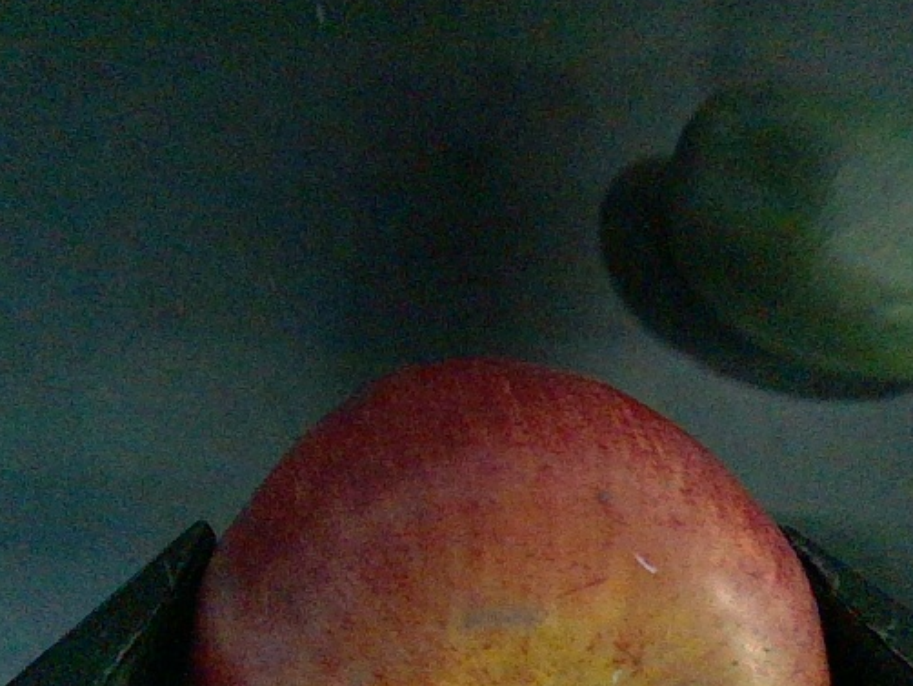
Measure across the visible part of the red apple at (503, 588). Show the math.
Real size ≈ 6.5 cm
Opposite edges: (202, 588), (810, 588)
Size in pixels = 810 − 202 = 608 px
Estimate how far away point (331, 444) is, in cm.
7.6
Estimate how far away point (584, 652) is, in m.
0.064
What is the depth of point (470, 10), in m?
0.213
